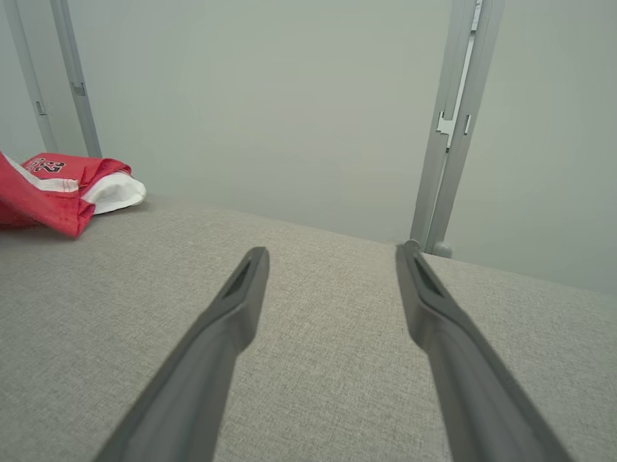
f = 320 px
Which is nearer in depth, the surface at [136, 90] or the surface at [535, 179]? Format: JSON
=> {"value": "surface at [535, 179]"}
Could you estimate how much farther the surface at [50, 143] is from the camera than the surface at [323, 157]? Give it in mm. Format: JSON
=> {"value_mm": 179}
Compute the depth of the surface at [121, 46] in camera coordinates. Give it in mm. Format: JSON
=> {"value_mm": 717}
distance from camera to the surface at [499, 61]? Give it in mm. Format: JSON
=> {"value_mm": 454}
